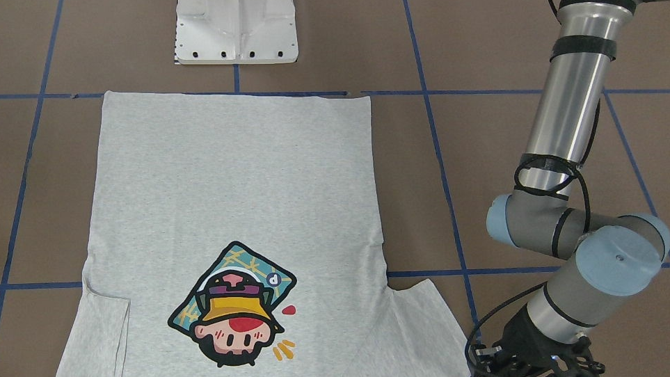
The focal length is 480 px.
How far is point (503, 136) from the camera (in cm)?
98.4
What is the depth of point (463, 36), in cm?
109.7
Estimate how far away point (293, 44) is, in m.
1.048
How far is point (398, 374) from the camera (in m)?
0.779
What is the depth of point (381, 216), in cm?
89.1
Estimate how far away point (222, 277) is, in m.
0.829
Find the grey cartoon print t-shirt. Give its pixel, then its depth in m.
(237, 301), 0.813 m
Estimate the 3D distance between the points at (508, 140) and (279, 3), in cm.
56.1
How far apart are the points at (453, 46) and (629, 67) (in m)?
0.398
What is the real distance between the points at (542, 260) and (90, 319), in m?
0.799
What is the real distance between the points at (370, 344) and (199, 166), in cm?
44.9
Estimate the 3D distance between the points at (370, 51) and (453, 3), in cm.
26.4
